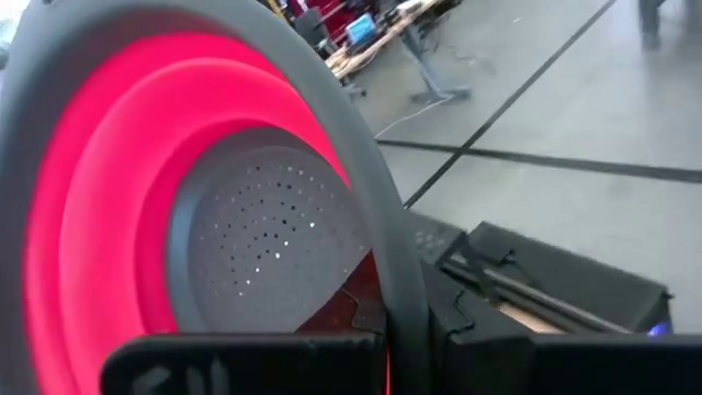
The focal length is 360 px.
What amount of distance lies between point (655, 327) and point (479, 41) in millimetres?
3722

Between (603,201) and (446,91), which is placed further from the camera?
(446,91)

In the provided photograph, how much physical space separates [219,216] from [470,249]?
275mm

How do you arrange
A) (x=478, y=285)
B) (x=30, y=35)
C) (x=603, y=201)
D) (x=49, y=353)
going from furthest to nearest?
(x=603, y=201) → (x=478, y=285) → (x=49, y=353) → (x=30, y=35)

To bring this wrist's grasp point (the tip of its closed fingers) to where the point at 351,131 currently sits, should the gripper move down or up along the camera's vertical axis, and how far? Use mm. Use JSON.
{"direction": "up", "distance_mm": 33}

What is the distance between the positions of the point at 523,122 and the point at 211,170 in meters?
2.406

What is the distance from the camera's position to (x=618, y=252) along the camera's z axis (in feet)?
4.155

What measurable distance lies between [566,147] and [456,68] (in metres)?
1.962

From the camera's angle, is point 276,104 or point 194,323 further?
point 194,323

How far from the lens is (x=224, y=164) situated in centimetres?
16.6

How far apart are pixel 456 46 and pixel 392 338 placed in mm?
4456

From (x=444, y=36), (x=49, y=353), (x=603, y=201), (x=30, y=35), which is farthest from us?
(x=444, y=36)

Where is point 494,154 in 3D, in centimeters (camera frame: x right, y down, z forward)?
(85.6, -27.4, 214.9)

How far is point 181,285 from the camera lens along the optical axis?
18.0 centimetres

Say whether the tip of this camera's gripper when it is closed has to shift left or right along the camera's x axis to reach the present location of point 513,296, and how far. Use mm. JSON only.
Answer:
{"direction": "right", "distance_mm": 171}

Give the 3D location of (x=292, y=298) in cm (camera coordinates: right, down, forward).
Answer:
(-2.8, 4.5, 15.9)

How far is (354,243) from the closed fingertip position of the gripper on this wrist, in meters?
0.033

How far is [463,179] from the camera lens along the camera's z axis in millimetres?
2096

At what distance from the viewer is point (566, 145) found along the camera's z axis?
1.863m

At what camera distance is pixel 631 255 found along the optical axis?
1.238 metres

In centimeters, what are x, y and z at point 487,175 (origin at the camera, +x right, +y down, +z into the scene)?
(76.5, -13.8, 201.6)

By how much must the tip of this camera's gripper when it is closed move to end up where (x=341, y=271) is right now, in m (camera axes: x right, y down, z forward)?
(-0.015, 0.011, 0.037)

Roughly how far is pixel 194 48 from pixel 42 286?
0.125 meters

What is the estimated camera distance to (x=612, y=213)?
1.404 m

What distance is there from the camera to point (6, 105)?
12.9 cm

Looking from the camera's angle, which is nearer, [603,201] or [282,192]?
[282,192]

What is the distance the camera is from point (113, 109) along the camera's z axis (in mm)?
145
